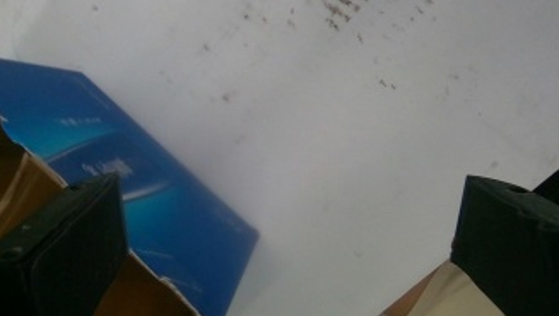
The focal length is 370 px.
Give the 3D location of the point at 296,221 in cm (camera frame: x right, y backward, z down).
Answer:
(1.6, -37.1, 6.3)

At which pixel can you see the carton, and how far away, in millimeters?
(152, 205), 264 millimeters

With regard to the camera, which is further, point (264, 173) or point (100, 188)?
point (264, 173)

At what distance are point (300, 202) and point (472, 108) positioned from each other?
0.580ft

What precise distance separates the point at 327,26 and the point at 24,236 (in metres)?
0.320

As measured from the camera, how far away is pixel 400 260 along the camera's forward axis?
0.370 m

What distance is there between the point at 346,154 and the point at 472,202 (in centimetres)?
26.4

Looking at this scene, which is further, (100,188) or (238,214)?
(238,214)

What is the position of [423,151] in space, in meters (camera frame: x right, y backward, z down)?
(0.131, -0.352, -0.006)

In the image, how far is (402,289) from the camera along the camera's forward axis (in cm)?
37.4

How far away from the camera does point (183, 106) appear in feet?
1.186

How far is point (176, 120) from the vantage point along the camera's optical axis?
36.4cm

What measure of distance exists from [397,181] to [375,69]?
0.107 metres

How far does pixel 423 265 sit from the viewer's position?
369 mm

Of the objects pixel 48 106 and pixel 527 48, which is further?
pixel 527 48

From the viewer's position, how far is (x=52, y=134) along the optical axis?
235mm

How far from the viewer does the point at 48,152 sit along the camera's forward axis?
21.8cm

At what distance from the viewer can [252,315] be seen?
0.392 meters
